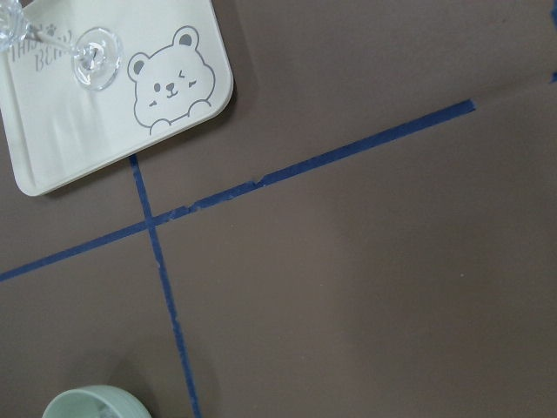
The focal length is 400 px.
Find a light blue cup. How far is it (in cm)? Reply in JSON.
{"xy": [76, 400], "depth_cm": 42.3}
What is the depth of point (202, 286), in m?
0.41
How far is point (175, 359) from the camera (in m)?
0.42
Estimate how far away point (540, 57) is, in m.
0.29
